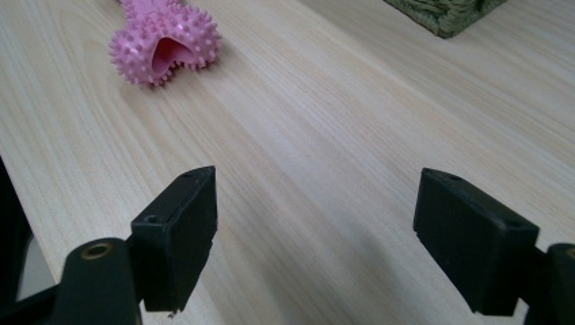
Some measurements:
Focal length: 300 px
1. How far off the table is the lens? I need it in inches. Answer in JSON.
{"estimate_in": 5.1}
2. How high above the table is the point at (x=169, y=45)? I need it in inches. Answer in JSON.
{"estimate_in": 0.7}
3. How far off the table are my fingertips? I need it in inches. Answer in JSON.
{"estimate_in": 1.0}
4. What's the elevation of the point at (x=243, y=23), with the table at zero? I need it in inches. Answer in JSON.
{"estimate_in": 0.0}
